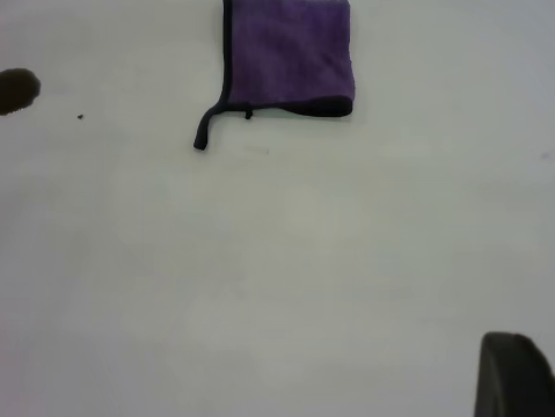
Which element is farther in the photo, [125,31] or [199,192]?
[125,31]

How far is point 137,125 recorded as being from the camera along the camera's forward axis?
56.4 cm

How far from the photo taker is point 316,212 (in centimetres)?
52.9

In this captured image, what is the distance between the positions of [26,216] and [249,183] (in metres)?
0.165

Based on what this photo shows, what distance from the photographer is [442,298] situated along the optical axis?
0.498 meters

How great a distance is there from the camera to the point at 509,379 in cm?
10.5

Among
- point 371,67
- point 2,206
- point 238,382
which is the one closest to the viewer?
point 238,382

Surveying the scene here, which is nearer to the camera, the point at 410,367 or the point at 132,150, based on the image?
the point at 410,367

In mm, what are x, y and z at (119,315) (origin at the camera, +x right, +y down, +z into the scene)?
(-108, 74, 491)

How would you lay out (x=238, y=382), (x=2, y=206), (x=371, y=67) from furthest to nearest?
(x=371, y=67), (x=2, y=206), (x=238, y=382)

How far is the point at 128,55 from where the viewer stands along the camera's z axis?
1.961 feet

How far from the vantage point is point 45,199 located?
0.532 m

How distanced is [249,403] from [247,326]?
52 millimetres

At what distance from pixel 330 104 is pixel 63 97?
216 mm

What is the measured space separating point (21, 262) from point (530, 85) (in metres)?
0.425

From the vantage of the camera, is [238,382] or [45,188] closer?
[238,382]

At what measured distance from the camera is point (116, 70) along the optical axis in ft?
1.937

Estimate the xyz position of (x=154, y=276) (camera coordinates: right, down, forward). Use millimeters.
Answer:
(-87, 48, 504)

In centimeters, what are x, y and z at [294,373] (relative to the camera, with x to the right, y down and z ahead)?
(1.2, 11.0, 47.2)

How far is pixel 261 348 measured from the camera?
480mm

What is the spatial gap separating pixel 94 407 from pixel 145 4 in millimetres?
349

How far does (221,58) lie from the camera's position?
59.8cm
